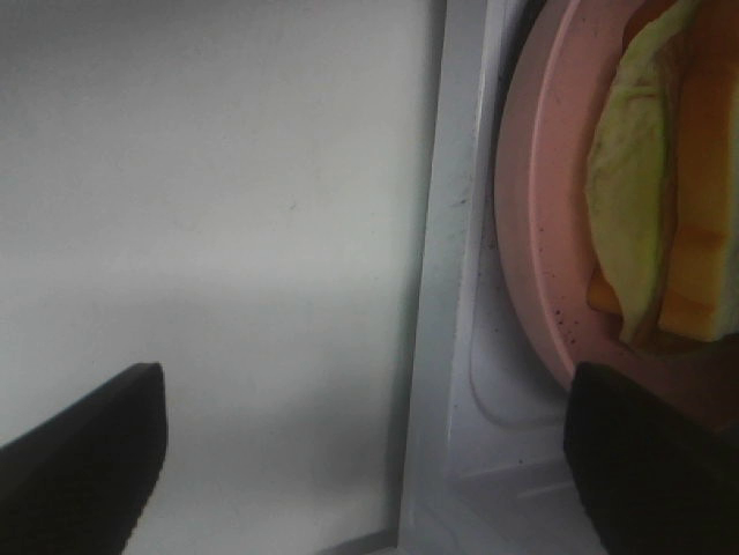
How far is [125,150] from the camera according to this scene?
209 millimetres

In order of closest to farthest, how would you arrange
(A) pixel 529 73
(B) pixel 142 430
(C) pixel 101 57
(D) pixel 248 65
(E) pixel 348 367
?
(B) pixel 142 430 < (A) pixel 529 73 < (C) pixel 101 57 < (D) pixel 248 65 < (E) pixel 348 367

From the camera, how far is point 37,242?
20.0 centimetres

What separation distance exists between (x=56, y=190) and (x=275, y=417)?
0.403 feet

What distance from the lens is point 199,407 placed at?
0.231 meters

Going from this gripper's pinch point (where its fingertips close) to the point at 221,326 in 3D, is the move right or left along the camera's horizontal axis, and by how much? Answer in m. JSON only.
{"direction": "left", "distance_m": 0.060}

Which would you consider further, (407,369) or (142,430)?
(407,369)

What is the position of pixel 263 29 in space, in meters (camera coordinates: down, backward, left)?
(-0.088, -0.225, 0.041)

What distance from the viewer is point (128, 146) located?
0.209m

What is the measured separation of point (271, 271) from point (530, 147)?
0.382 ft

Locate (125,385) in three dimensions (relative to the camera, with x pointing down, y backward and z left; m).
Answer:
(0.023, -0.103, 0.043)

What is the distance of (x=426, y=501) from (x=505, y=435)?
0.135 feet

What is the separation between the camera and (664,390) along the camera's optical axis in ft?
0.797

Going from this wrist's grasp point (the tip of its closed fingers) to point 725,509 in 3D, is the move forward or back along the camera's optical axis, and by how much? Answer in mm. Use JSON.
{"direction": "back", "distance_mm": 46}

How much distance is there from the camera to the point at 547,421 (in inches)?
9.74

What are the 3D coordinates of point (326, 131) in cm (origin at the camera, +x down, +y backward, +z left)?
(-5.2, -24.0, 1.8)

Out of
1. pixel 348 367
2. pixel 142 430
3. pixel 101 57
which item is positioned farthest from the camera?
pixel 348 367

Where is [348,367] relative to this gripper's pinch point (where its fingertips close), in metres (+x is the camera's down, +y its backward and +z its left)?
(0.018, -0.139, 0.010)

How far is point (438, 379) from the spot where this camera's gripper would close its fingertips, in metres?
0.112

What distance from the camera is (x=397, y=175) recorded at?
257 millimetres

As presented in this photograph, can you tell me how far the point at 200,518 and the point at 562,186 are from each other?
0.195m

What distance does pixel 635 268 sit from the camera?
0.710 ft

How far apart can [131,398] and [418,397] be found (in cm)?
15.5

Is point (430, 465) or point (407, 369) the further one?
point (407, 369)

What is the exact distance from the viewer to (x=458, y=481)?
0.225 m

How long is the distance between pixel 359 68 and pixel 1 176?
0.454ft

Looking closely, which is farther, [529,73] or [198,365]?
[198,365]
